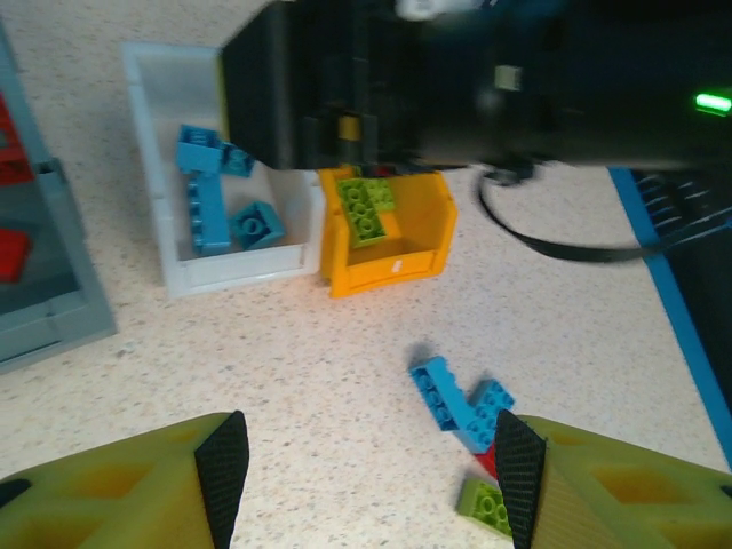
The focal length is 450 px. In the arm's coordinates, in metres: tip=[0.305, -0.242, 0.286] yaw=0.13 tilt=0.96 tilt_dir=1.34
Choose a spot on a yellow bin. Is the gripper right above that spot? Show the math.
Yellow bin: at (432, 225)
Going straight down, the gripper lands at: (205, 452)
Offset right in the image ≈ 0.166 m
Offset up in the image ≈ 0.198 m
Image right, in the arm's axes = (cos(yaw), sin(yaw)) = (cos(0.13), sin(0.13)) = (0.992, 0.130)
Image up, in the arm's axes = (-sin(yaw), cos(yaw)) = (-0.130, 0.992)
Move = offset right × image right + offset up × image up = 0.166 × (0.992, 0.130) + 0.198 × (-0.130, 0.992) = (0.139, 0.218) m
Target = tip + move = (0.305, -0.242) + (0.139, 0.218) = (0.444, -0.024) m
Distance to move = √(0.139² + 0.218²) = 0.259 m
Lined up (within 0.02 m)? 0.259 ≥ 0.02, so no
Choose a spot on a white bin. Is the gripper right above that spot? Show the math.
White bin: at (172, 79)
Going straight down, the gripper lands at: (205, 452)
Offset right in the image ≈ -0.072 m
Offset up in the image ≈ 0.271 m
Image right, in the arm's axes = (cos(yaw), sin(yaw)) = (cos(0.13), sin(0.13)) = (0.992, 0.130)
Image up, in the arm's axes = (-sin(yaw), cos(yaw)) = (-0.130, 0.992)
Move = offset right × image right + offset up × image up = -0.072 × (0.992, 0.130) + 0.271 × (-0.130, 0.992) = (-0.107, 0.259) m
Target = tip + move = (0.305, -0.242) + (-0.107, 0.259) = (0.198, 0.017) m
Distance to move = √((-0.107)² + 0.259²) = 0.280 m
Lined up (within 0.02 m)? 0.280 ≥ 0.02, so no
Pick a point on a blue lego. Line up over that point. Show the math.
Blue lego: at (257, 228)
Going straight down, the gripper lands at: (205, 452)
Offset right in the image ≈ 0.015 m
Offset up in the image ≈ 0.174 m
Image right, in the arm's axes = (cos(yaw), sin(yaw)) = (cos(0.13), sin(0.13)) = (0.992, 0.130)
Image up, in the arm's axes = (-sin(yaw), cos(yaw)) = (-0.130, 0.992)
Move = offset right × image right + offset up × image up = 0.015 × (0.992, 0.130) + 0.174 × (-0.130, 0.992) = (-0.008, 0.175) m
Target = tip + move = (0.305, -0.242) + (-0.008, 0.175) = (0.297, -0.067) m
Distance to move = √((-0.008)² + 0.175²) = 0.175 m
Lined up before moving (within 0.02 m)? 0.175 ≥ 0.02, so no
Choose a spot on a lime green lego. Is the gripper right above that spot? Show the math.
Lime green lego: at (482, 506)
Going straight down, the gripper lands at: (205, 452)
Offset right in the image ≈ 0.226 m
Offset up in the image ≈ -0.039 m
Image right, in the arm's axes = (cos(yaw), sin(yaw)) = (cos(0.13), sin(0.13)) = (0.992, 0.130)
Image up, in the arm's axes = (-sin(yaw), cos(yaw)) = (-0.130, 0.992)
Move = offset right × image right + offset up × image up = 0.226 × (0.992, 0.130) + (-0.039) × (-0.130, 0.992) = (0.229, -0.009) m
Target = tip + move = (0.305, -0.242) + (0.229, -0.009) = (0.534, -0.251) m
Distance to move = √(0.229² + (-0.009)²) = 0.229 m
Lined up (within 0.02 m)? 0.229 ≥ 0.02, so no
